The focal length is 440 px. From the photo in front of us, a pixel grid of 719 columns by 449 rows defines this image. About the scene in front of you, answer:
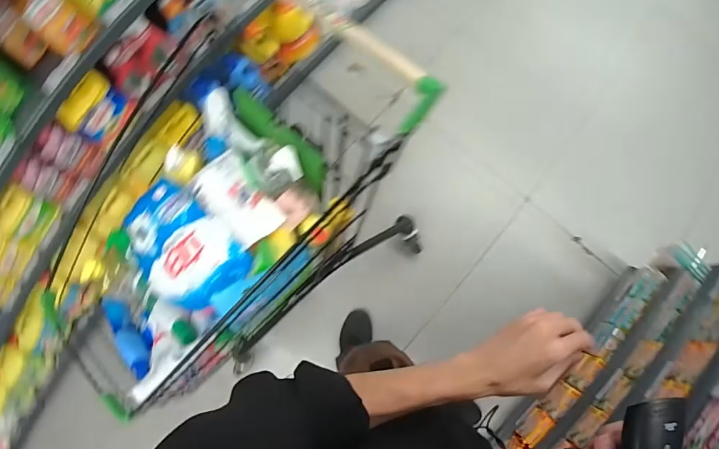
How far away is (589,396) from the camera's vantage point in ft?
3.325

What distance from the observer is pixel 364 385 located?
1.342ft

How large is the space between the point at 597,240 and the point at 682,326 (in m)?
0.565

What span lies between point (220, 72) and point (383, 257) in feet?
2.653

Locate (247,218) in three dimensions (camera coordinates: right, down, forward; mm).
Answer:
(-215, -11, 830)

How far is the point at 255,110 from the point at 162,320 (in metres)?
0.497

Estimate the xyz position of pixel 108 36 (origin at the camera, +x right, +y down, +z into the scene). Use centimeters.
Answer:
(-57.5, -40.5, 80.6)

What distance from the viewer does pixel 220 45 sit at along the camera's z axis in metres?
1.173

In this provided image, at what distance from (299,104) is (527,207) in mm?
891

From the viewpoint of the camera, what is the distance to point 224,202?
851mm

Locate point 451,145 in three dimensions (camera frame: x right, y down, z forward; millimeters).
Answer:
(357, -304, 1664)

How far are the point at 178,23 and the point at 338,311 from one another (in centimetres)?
105.4

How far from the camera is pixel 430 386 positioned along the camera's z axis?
0.405 metres

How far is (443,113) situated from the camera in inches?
67.22

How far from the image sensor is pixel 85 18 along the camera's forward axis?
74.4 cm

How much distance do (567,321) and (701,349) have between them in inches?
24.26

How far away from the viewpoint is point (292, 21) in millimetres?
1368

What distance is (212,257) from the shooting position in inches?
32.00
